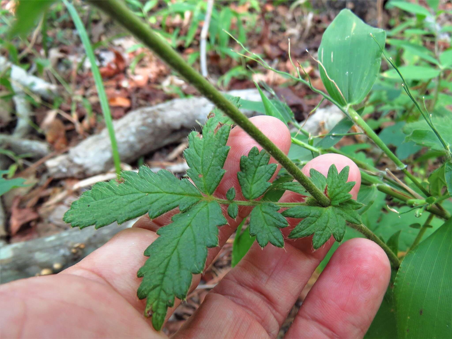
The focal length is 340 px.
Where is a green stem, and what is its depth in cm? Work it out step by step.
Position in the image: (384, 147)
Opposite edges: (348, 108), (429, 196)
Size in pixels = sqrt((429 - 348)**2 + (196 - 108)**2) = 120 px
Actual size ~ 4.5 cm
Distance from the camera = focal length * actual size / size in pixels = 340 * 4.5 / 120 = 12.8 cm
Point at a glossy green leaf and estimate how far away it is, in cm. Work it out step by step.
Position in the image: (350, 57)
Opposite edges: (348, 102), (351, 12)
Size in pixels = sqrt((351 - 348)**2 + (102 - 12)**2) = 90 px
Actual size ~ 3.8 cm
Distance from the camera = focal length * actual size / size in pixels = 340 * 3.8 / 90 = 14.4 cm
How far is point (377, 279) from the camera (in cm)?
12.6
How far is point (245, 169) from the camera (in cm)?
11.2
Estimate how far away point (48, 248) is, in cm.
18.5
